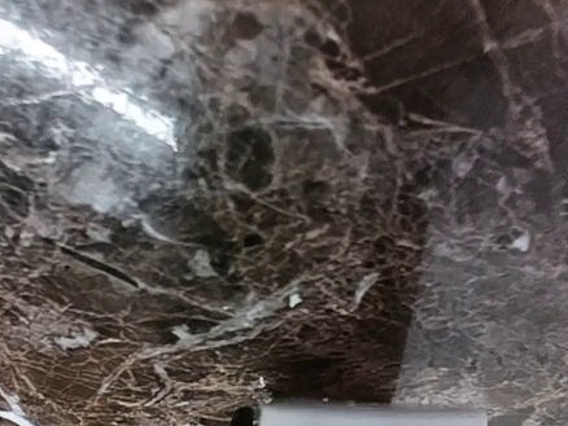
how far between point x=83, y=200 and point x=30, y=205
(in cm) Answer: 1.3 centimetres.
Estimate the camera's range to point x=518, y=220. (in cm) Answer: 7.2 centimetres.
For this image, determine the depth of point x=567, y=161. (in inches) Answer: 2.5 inches.
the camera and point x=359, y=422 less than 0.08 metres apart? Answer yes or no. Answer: Yes.
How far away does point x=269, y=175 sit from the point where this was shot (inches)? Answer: 2.7 inches.
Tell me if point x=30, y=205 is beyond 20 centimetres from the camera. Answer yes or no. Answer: No.
